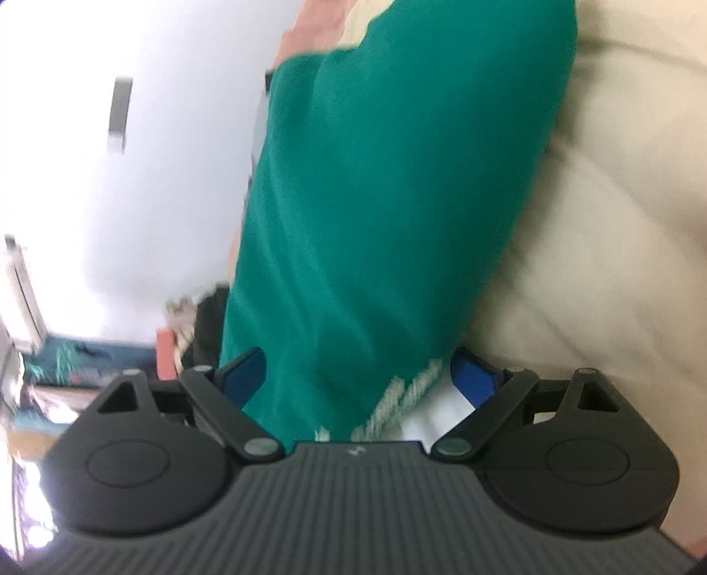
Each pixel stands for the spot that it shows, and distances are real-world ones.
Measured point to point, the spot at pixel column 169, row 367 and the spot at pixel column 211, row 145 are 119.6 centimetres apart.
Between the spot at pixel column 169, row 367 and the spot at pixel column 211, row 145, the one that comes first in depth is the spot at pixel column 211, row 145.
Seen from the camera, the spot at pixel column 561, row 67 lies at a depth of 8.1 centimetres.
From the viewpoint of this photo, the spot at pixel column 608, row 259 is 8.0 centimetres away.
